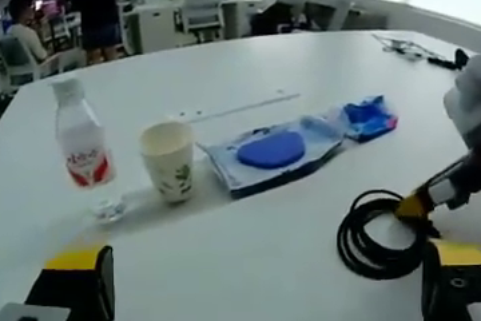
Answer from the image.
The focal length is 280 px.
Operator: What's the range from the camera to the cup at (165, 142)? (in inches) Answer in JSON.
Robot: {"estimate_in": 13.4}
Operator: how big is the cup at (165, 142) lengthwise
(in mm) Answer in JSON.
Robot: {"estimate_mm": 99}
